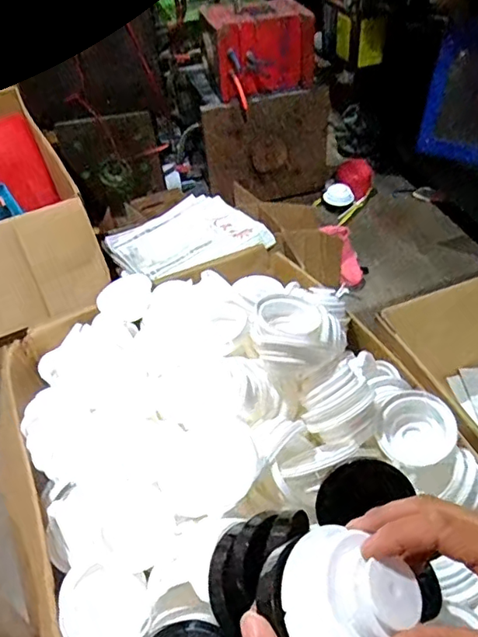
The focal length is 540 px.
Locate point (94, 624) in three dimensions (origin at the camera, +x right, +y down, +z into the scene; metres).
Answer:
(-0.137, 0.289, 0.509)

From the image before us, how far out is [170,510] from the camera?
0.545m

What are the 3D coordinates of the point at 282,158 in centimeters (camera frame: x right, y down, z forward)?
(11.7, -43.1, 144.8)

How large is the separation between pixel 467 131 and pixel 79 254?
0.903 m

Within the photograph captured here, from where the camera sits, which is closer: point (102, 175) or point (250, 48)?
point (250, 48)

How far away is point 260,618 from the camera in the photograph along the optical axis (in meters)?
0.287

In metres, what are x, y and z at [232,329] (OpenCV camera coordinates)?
(-0.007, 0.014, 0.644)

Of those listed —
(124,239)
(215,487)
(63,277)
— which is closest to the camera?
(215,487)

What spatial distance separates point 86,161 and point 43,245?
517 mm

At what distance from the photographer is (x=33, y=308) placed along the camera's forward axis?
99.8 cm

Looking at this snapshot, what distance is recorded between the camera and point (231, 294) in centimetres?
74.5

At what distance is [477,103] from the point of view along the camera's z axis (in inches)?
45.69

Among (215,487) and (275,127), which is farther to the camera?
(275,127)

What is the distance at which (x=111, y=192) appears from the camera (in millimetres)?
1466

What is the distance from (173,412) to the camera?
59.7 cm

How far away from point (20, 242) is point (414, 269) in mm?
884

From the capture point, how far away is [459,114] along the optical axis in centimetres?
121.1

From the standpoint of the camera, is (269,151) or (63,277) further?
(269,151)

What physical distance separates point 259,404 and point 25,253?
0.624 m

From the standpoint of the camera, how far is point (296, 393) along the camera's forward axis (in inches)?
23.94

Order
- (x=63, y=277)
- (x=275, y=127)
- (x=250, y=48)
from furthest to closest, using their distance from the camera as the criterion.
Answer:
(x=275, y=127) > (x=250, y=48) > (x=63, y=277)

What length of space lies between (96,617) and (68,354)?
1.055 feet

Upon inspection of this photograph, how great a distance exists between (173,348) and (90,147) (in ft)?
3.032
